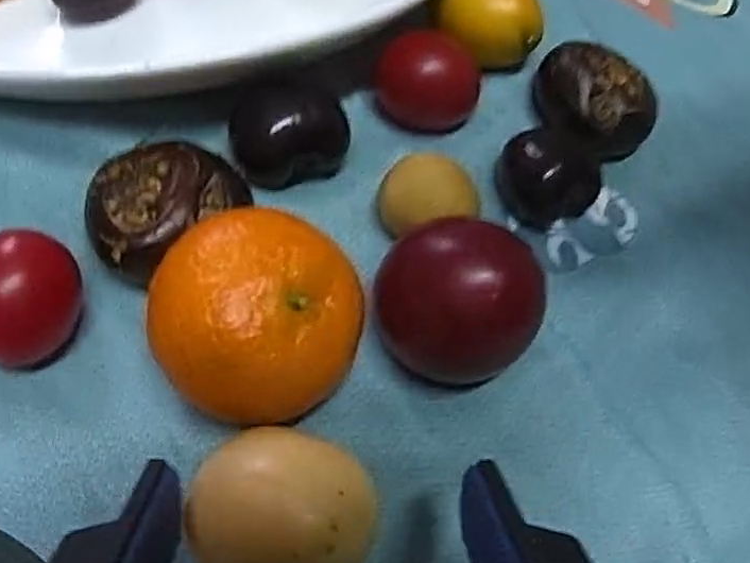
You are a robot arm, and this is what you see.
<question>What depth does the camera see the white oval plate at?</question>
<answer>about 0.203 m</answer>
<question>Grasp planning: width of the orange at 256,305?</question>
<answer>about 0.042 m</answer>
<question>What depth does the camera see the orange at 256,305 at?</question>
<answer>about 0.120 m</answer>
